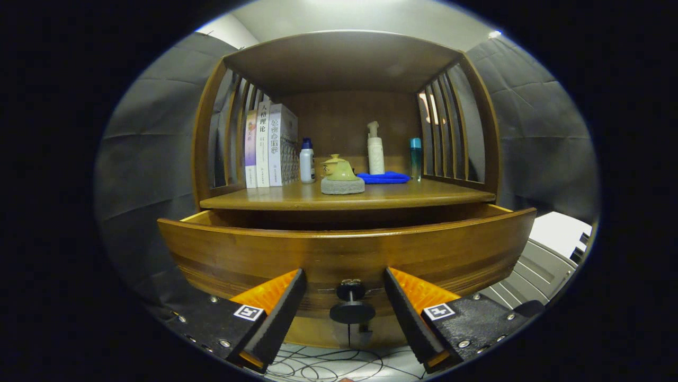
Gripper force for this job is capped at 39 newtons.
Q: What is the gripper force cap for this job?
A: 39 newtons
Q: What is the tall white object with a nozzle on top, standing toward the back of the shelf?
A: It is a white pump bottle.
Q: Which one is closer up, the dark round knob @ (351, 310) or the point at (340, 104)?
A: dark round knob @ (351, 310)
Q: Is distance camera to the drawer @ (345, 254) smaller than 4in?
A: no
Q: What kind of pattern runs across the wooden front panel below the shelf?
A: Grain
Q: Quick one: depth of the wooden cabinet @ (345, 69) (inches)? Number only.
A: 13.7
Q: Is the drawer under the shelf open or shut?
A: The drawer is pulled partly open.
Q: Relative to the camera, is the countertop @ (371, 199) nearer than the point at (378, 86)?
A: yes
